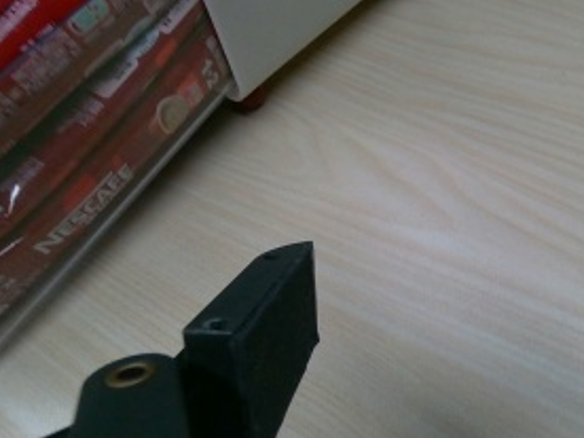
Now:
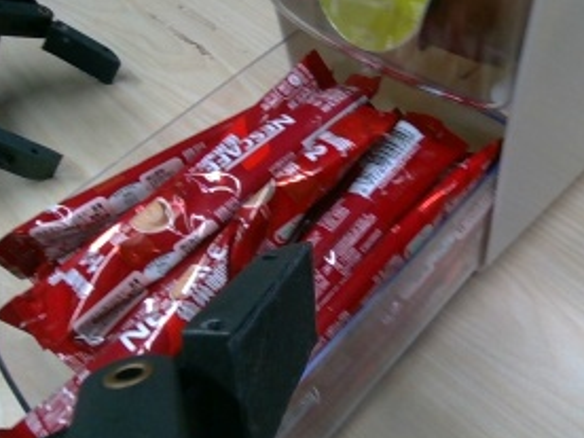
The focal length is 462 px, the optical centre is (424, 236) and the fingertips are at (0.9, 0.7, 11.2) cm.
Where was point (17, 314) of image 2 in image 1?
out of view
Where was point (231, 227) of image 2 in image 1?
out of view
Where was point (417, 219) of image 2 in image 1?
out of view
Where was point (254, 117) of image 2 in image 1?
out of view
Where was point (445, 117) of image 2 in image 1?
out of view
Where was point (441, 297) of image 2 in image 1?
[183, 123]
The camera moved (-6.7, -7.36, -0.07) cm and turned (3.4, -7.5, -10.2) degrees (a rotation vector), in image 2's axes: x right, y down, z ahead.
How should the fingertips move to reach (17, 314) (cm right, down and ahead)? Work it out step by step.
In image 1: out of view, so can't triangulate
Depth by eye ~ 15.3 cm
Right of the camera = (x - centre x) * depth / focal length = (17 - 424) * 15.3 / 462 = -13.5 cm
Down from the camera = (y - centre y) * depth / focal length = (314 - 236) * 15.3 / 462 = 2.6 cm
From the fingertips = (right, down, depth) - fingertips = (-13.5, 2.6, 15.3) - (0.9, 0.7, 11.2) = (-14.4, 1.9, 4.1) cm
Would the fingertips close on that exact spot? no
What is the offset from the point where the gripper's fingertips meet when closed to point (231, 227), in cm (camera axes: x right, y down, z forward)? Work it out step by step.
In image 1: out of view, so can't triangulate
Depth by eye ~ 15.0 cm
Right of the camera = (x - centre x) * depth / focal length = (231 - 424) * 15.0 / 462 = -6.3 cm
Down from the camera = (y - centre y) * depth / focal length = (227 - 236) * 15.0 / 462 = -0.3 cm
From the fingertips = (right, down, depth) - fingertips = (-6.3, -0.3, 15.0) - (0.9, 0.7, 11.2) = (-7.2, -1.0, 3.8) cm
Would the fingertips close on that exact spot? no
